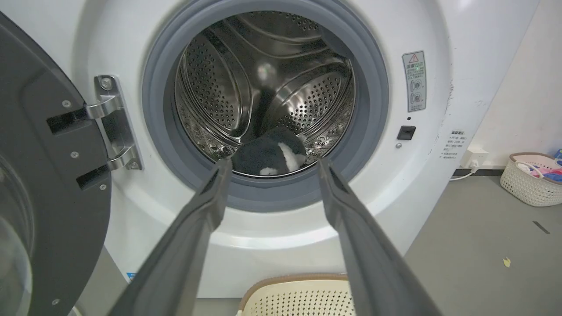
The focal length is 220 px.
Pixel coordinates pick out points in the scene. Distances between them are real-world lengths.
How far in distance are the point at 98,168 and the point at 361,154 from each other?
0.369 meters

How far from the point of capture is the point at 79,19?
21.6cm

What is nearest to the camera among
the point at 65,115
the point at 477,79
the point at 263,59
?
the point at 65,115

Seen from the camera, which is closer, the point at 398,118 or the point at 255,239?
the point at 398,118

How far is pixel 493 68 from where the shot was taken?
0.251m

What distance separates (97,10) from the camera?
0.222 meters

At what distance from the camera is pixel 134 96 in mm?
276

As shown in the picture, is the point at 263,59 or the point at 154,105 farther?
the point at 263,59

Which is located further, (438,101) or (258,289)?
(258,289)

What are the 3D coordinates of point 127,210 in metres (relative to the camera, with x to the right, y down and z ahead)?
(-0.248, 0.097, 0.350)

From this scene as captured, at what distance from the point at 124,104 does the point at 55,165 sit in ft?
0.338

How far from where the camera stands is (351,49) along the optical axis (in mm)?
254

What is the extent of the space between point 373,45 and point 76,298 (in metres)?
0.512

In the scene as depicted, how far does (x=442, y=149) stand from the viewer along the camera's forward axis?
31.1cm

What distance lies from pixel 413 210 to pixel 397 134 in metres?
0.157

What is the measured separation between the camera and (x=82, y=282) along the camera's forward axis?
0.921ft

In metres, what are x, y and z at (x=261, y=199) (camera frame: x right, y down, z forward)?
(-0.029, 0.086, 0.384)

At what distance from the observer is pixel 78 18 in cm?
21.5

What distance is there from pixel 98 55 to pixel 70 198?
0.567 feet

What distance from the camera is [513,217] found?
82.2cm

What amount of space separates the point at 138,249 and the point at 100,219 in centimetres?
15.9

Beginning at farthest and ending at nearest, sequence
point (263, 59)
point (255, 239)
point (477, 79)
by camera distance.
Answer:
point (263, 59), point (255, 239), point (477, 79)

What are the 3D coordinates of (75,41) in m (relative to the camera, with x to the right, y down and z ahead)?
(-0.224, -0.122, 0.227)
